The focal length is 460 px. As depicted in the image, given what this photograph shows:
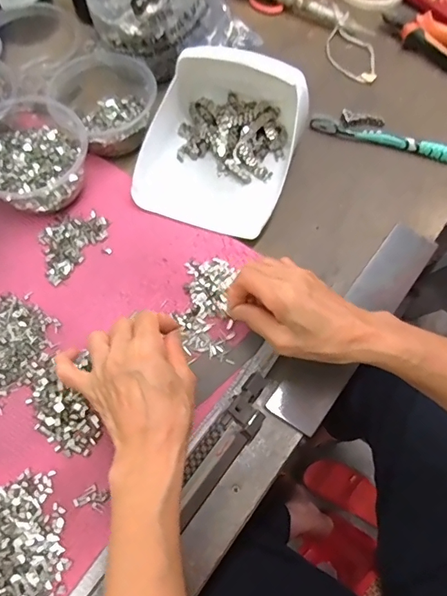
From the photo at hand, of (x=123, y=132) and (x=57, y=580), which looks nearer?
(x=57, y=580)

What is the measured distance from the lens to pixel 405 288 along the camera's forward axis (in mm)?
462

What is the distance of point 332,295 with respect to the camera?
1.212ft

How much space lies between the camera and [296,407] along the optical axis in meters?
0.398

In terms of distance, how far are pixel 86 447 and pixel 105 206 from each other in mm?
250

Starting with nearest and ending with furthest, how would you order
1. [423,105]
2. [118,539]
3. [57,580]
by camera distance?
[118,539]
[57,580]
[423,105]

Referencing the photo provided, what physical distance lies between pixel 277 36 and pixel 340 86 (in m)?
0.120

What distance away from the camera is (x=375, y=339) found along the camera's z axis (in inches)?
13.88

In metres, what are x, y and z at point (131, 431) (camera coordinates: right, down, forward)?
(-0.064, 0.094, 0.316)

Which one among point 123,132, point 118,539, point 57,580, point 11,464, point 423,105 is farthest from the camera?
point 423,105

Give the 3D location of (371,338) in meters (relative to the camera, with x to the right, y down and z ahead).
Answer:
(0.117, 0.033, 0.353)

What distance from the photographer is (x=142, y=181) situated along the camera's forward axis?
50.2 cm

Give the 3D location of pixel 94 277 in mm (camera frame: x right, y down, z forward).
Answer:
(-128, -19, 463)

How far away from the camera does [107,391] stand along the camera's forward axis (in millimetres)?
334

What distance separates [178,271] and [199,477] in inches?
7.94

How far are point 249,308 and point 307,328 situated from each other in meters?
0.059

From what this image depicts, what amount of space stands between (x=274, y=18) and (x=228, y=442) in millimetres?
571

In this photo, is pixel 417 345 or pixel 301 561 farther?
pixel 301 561

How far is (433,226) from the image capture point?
0.491 m

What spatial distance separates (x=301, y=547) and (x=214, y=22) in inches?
36.16

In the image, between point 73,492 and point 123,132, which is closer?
point 73,492

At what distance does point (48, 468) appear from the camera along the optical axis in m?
0.376

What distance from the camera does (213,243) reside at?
0.478 m
